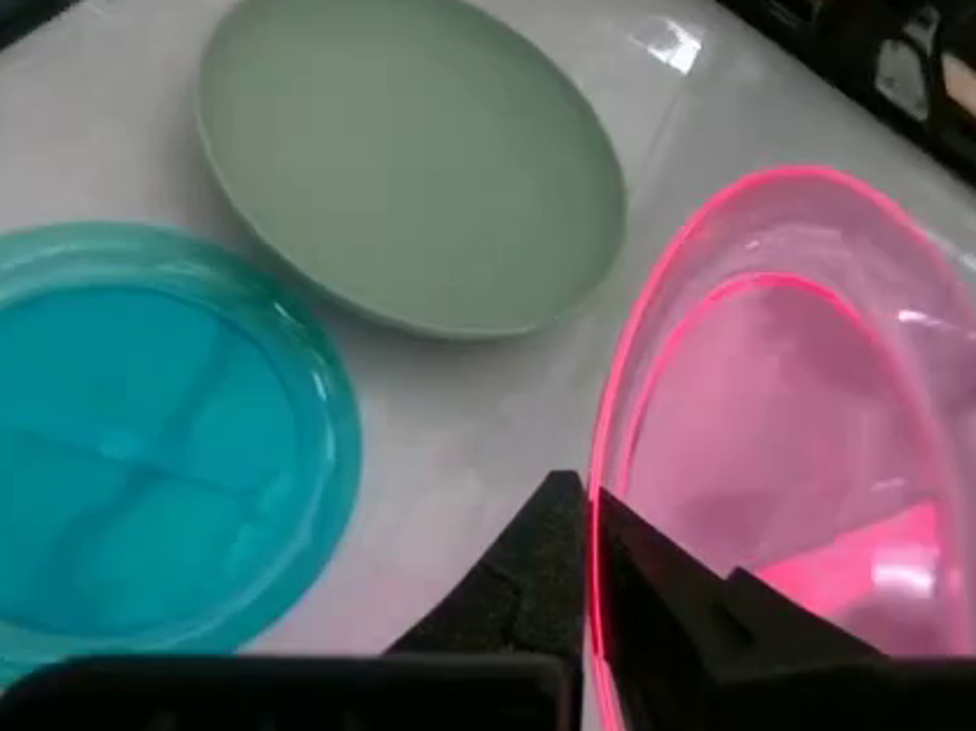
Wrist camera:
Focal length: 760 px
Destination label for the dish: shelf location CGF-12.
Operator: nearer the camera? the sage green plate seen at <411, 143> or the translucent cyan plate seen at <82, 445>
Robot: The translucent cyan plate, I think.
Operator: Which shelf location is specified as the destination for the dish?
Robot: Shelf location CGF-12.
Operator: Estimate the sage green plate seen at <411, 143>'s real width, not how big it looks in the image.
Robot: 18.8cm, roughly.
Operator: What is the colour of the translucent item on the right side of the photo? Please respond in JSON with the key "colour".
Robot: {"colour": "pink"}
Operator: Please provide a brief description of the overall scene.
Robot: Several pieces of colourful dishware, including translucent and opaque items, rest on a pale, slightly glossy surface. Dark gripper parts extend into view from the bottom edge, and dark objects are partly visible at the upper corners.
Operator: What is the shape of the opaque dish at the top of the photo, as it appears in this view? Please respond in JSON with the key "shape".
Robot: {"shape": "oval"}
